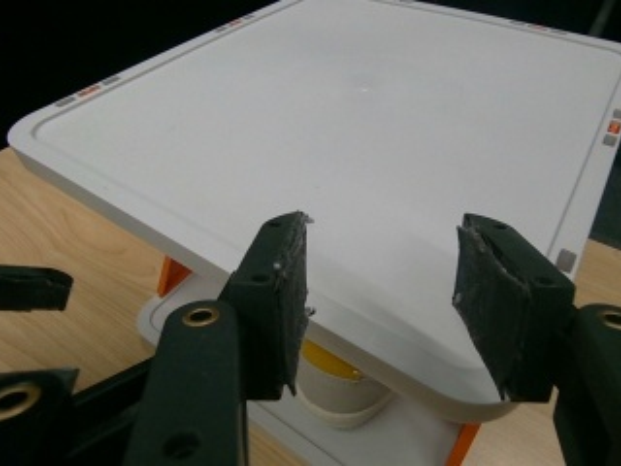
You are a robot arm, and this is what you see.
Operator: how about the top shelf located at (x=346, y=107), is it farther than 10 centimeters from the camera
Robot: yes
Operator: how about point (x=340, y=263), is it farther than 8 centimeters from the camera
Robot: yes
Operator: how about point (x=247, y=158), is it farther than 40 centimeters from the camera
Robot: no
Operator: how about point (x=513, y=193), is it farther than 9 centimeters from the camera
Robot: yes
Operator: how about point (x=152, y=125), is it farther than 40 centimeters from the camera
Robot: no
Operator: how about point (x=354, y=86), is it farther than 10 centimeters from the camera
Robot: yes
